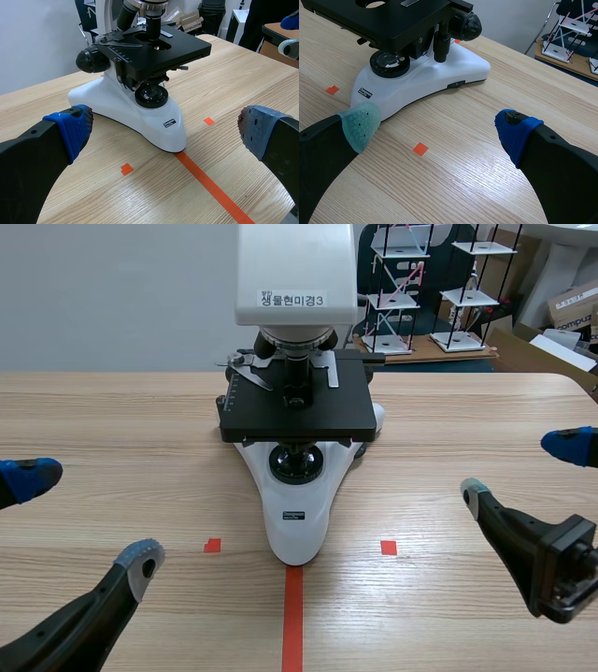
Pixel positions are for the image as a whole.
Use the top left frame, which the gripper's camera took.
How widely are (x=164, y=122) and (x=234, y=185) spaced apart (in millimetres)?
159

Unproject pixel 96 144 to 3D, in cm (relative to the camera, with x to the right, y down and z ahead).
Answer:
(-11.1, 5.8, 37.2)

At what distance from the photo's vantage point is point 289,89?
1.660 feet

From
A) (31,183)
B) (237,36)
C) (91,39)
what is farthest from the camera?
(237,36)

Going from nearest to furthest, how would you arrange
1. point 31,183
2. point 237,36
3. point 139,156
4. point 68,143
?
1. point 31,183
2. point 68,143
3. point 139,156
4. point 237,36

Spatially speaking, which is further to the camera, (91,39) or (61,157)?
(91,39)

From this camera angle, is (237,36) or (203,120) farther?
(237,36)

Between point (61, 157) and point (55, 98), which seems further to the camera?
point (55, 98)

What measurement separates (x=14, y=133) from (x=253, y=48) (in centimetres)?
150.4

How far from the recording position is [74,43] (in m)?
1.418

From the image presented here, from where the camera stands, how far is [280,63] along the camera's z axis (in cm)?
61.3

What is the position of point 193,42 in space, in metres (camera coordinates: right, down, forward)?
(0.067, -0.114, 0.286)

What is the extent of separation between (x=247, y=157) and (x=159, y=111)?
0.191 meters

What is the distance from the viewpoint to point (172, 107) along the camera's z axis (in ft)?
1.169

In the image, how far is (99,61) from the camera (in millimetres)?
358

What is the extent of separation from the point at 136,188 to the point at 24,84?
138.8 centimetres

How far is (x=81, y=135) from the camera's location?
0.344 ft

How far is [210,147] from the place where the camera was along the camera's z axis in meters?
0.367

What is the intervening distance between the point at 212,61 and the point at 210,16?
1.729 metres

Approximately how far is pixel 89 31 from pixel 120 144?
113.6cm

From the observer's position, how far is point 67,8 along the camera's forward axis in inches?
49.88

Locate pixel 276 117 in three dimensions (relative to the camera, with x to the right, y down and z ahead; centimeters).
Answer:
(5.7, 0.1, 8.3)

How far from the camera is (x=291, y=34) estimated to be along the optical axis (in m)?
0.810
